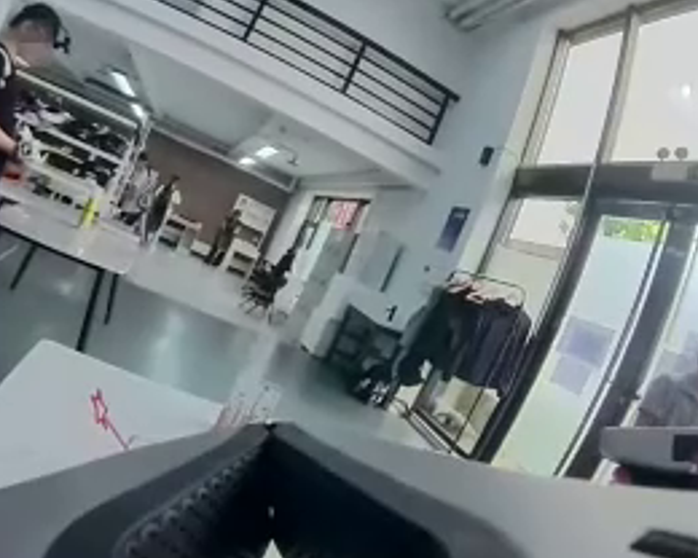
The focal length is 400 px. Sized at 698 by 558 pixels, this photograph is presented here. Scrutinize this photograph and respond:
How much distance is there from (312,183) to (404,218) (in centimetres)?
189.1

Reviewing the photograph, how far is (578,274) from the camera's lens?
3095 mm

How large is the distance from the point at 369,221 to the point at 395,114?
1519 millimetres

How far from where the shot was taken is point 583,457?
2.55 metres

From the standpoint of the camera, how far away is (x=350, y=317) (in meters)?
4.40

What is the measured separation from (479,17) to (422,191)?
2292 millimetres

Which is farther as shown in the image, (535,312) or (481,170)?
(481,170)

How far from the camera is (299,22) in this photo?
3.84 metres

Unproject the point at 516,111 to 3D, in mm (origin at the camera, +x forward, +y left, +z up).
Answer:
(3841, -1726, 1620)

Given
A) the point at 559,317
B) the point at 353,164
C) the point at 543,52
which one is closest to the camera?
the point at 559,317

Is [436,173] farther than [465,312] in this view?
Yes

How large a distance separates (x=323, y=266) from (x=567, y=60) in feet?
12.05

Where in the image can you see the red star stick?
(106, 419)

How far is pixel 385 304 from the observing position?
14.440 ft

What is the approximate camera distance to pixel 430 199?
179.58 inches

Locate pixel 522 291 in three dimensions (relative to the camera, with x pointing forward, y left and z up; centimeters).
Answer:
(307.8, -130.6, -10.5)

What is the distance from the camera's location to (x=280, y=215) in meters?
6.34

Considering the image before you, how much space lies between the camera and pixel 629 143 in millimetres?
2993
